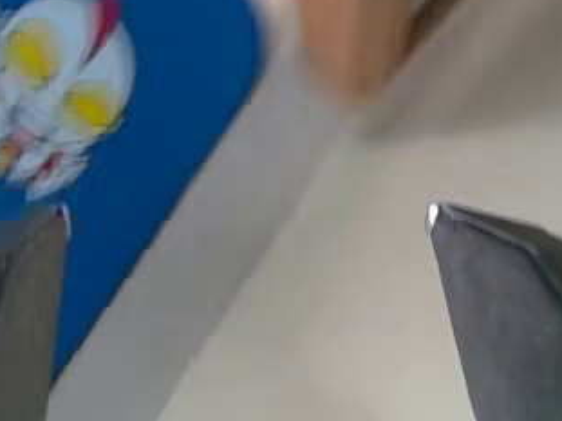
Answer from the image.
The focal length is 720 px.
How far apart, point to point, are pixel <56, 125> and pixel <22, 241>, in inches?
7.1 in

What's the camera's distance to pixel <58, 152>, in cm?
It's roughly 25.0 cm from the lens.

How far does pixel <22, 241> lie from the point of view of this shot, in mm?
It's 80 mm away.

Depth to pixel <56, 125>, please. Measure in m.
0.250 m.

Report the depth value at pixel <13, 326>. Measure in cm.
Around 7.3 cm.

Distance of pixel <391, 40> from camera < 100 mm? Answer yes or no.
no

